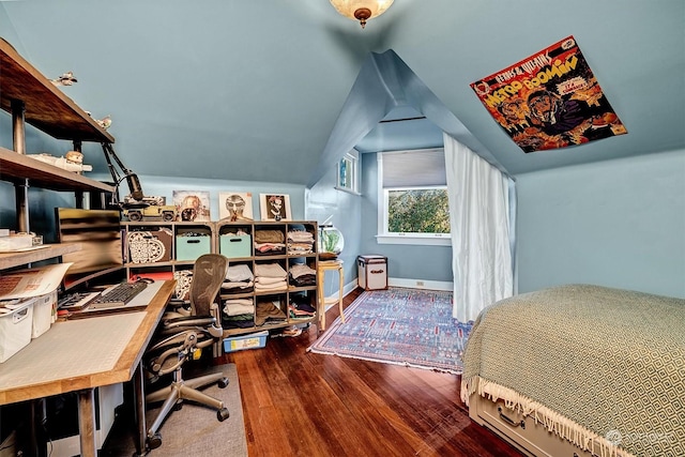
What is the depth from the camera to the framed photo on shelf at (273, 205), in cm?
298.8
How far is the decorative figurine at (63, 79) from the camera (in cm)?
122.8
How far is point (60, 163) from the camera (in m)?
1.373
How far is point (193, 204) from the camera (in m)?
2.679
